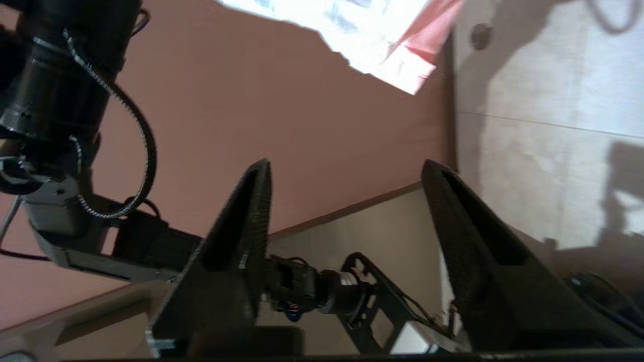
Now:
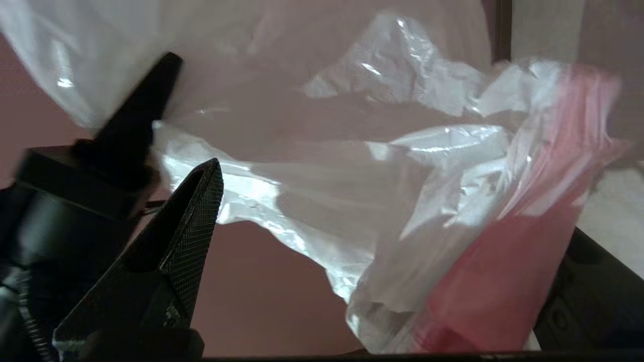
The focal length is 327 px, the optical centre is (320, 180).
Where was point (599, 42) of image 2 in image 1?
out of view
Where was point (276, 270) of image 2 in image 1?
[265, 148]
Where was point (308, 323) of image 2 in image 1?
[299, 193]
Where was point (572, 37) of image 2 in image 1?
out of view
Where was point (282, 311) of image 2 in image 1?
[276, 184]
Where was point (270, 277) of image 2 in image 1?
[261, 155]
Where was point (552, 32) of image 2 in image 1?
out of view
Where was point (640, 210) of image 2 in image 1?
[557, 42]
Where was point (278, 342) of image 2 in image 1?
[277, 211]
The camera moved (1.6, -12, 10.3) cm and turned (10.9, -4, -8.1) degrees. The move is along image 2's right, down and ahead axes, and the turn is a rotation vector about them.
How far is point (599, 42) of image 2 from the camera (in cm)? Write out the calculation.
In image 1: out of view, so can't triangulate
Estimated depth ≈ 51.1 cm
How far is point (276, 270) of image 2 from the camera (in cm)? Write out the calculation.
In image 1: (265, 148)
Lens distortion: small
With the camera's turn undone = (265, 148) rotated by (-10.9, 4, 8.1) degrees = (289, 204)
Parallax in y = 204 - 270 = -66 px
Pixels from centre = 204 - 180 = 24 px
Depth = (focal length * move down - pixels from centre * move ahead) / parallax = (327 * (-12) - 24 * 10.3) / (-66) = (-3924 - 247.2) / (-66) = -4171.2 / (-66) = 63.2 cm
